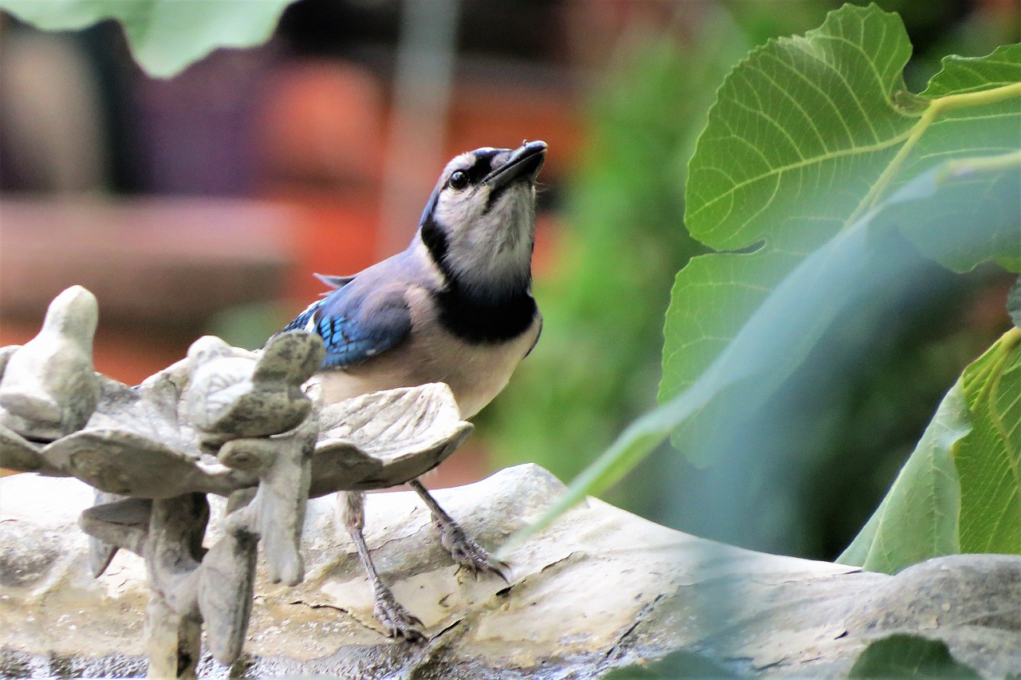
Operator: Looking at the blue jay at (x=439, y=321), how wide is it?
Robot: 3.3 in.
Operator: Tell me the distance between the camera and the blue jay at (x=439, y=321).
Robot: 25.2 in.
